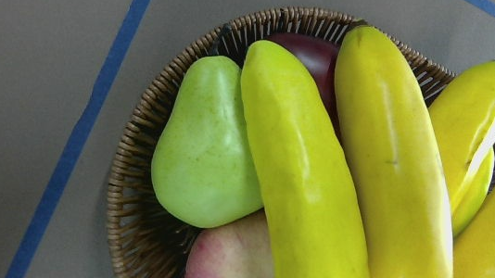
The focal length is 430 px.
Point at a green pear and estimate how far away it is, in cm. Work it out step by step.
Position in the image: (203, 173)
Endpoints: (187, 71), (212, 226)
Size in the image = √((212 - 187)² + (226 - 71)²) = 157 px
Actual size ≈ 8.3 cm
Depth = focal length · actual size / size in the image = 430 · 8.3 / 157 = 22.7 cm
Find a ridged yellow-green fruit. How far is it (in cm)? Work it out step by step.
Position in the image: (387, 130)
Endpoints: (355, 182), (441, 167)
Size in the image = √((441 - 355)² + (182 - 167)²) = 87 px
Actual size ≈ 3.8 cm
Depth = focal length · actual size / size in the image = 430 · 3.8 / 87 = 18.8 cm
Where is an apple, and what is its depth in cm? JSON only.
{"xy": [230, 273], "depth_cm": 21.2}
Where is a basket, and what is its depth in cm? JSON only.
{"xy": [149, 243], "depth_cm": 25.1}
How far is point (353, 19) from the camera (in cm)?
26.6
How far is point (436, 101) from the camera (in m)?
0.241
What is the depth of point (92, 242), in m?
0.264
